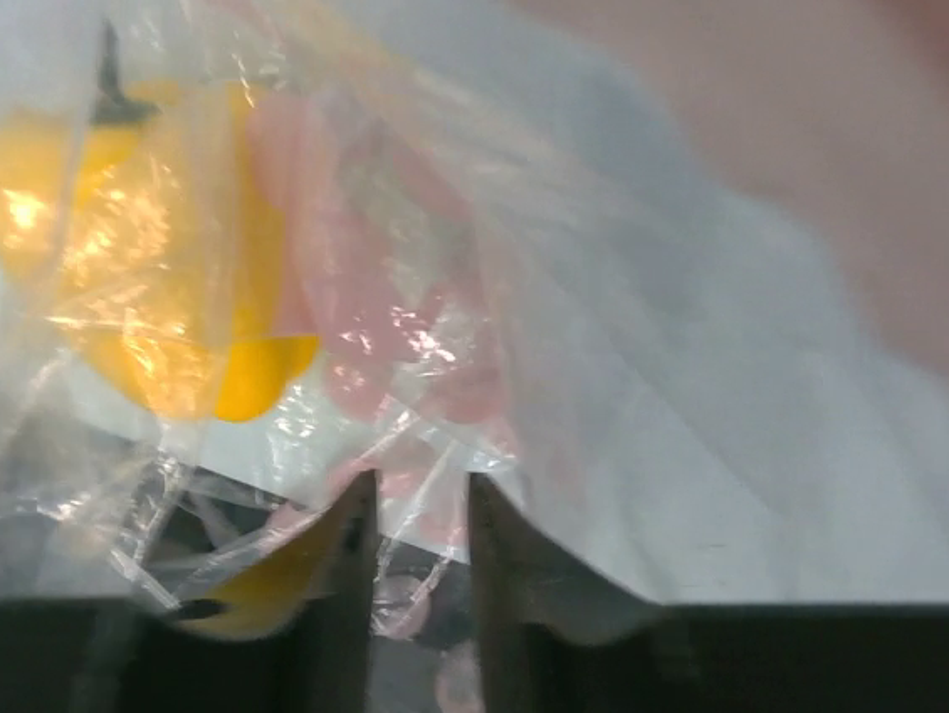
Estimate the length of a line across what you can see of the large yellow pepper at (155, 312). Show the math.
Actual size ≈ 9.5 cm
Edge pixels: (111, 124), (180, 417)
Size in pixels = √((180 − 111)² + (417 − 124)²) = 301 px
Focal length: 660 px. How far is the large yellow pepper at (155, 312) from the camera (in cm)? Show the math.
Distance = focal length × actual size ÷ size in pixels = 660 × 9.5 ÷ 301 = 20.8 cm
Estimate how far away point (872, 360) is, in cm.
16.2
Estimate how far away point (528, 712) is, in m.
0.06
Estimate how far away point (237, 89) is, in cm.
19.0
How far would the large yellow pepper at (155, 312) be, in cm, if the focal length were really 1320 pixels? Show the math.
Distance = focal length × actual size ÷ size in pixels = 1320 × 9.5 ÷ 301 = 41.7 cm
